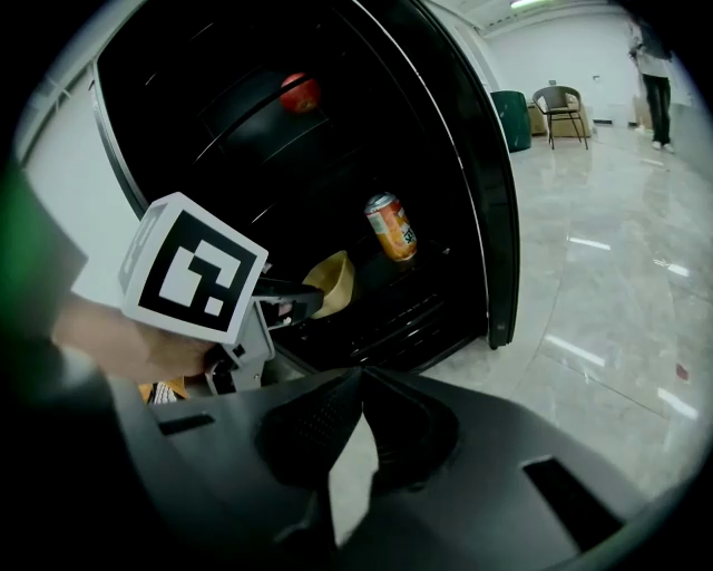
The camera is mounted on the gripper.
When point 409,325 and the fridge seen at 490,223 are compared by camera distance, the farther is point 409,325.
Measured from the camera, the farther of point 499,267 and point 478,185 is point 499,267.
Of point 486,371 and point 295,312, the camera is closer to point 295,312.
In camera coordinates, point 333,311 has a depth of 29.7 cm.
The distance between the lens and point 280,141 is 31.7 cm.
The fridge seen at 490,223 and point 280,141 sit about 47.6 cm from each other.
